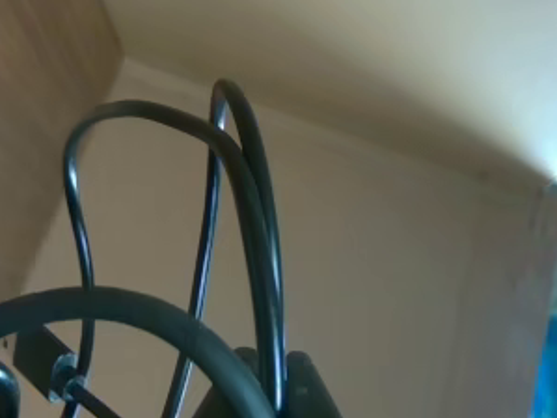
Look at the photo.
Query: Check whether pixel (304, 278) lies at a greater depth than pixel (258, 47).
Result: Yes
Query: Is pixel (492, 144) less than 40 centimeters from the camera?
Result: No
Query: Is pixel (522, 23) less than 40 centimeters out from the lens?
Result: No
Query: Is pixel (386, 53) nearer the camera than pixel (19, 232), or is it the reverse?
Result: Pixel (386, 53)
